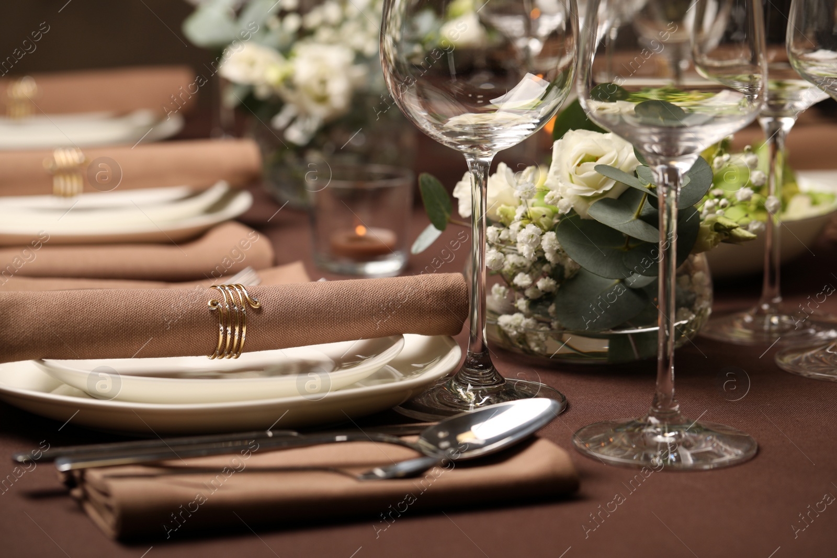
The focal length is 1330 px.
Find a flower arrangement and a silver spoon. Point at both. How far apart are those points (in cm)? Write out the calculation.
Flower arrangement: at (603, 236), depth ≈ 67.0 cm
Silver spoon: at (432, 440), depth ≈ 56.2 cm
Offset across the image ≈ 12.5 cm
Depth offset = 67.0 - 56.2 = 10.8 cm
Distance = sqrt(offset across the image^2 + depth offset^2) = sqrt(12.5^2 + 10.8^2) = 16.5 cm
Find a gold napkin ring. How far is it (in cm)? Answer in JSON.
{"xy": [231, 319], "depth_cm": 60.3}
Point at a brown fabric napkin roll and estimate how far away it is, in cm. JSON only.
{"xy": [307, 489], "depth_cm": 52.2}
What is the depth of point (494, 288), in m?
0.709
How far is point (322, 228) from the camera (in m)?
0.903
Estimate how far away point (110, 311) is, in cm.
59.2
